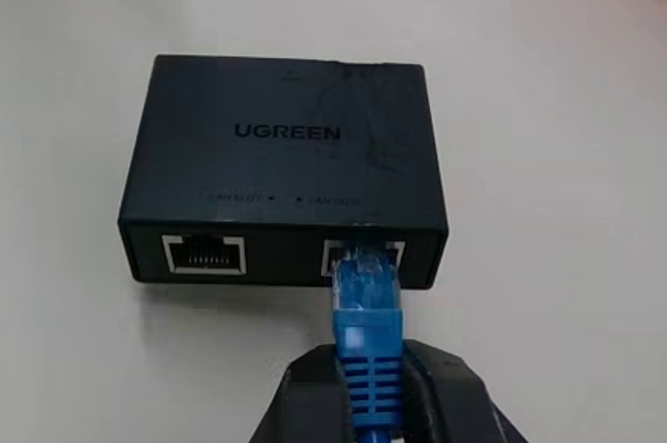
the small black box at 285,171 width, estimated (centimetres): 5.5
